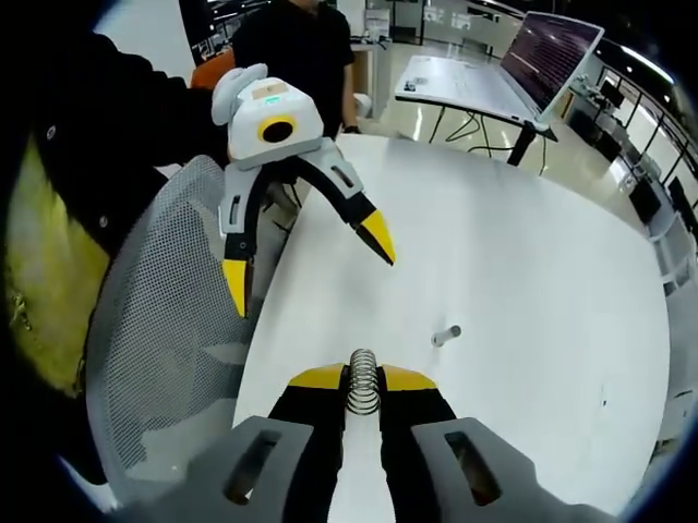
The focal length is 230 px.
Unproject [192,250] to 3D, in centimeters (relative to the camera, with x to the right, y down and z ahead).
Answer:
(-18.6, -1.8, 21.1)

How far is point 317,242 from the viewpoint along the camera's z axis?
31.5cm

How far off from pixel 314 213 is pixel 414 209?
0.498 ft

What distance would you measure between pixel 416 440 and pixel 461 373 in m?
0.220

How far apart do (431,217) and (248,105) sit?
0.284 meters

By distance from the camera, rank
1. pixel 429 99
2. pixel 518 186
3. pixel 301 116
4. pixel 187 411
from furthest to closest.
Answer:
pixel 518 186 > pixel 429 99 > pixel 187 411 > pixel 301 116

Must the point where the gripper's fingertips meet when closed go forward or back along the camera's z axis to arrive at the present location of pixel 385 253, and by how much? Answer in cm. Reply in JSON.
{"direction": "forward", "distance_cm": 7.5}

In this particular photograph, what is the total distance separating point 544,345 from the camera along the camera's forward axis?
22.9cm

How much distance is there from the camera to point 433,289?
27.7 centimetres

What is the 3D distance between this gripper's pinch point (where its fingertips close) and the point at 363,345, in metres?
0.128

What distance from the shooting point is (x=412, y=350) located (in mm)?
245

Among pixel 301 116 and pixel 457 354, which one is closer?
pixel 301 116

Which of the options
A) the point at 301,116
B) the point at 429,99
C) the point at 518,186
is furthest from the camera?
the point at 518,186

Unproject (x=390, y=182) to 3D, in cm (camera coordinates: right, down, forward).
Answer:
(5.5, -13.9, 36.4)

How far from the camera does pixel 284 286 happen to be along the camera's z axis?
28.6 centimetres

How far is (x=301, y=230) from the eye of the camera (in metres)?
0.326

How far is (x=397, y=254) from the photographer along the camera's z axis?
30.1 centimetres

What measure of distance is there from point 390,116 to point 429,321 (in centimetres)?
210.1

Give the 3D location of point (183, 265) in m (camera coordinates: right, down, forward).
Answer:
(-0.192, -0.001, 0.202)

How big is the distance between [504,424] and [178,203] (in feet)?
1.487

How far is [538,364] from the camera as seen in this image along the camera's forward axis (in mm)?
219

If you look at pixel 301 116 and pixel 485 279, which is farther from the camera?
pixel 485 279

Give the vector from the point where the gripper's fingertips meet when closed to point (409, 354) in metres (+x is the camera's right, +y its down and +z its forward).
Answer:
(0.054, 0.038, 0.117)

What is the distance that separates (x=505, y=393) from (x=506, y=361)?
0.140ft

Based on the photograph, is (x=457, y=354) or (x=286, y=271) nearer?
(x=457, y=354)

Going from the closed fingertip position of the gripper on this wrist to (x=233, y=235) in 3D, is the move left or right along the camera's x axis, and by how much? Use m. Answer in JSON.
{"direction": "left", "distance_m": 0.105}

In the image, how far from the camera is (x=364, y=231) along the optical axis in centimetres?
19.7
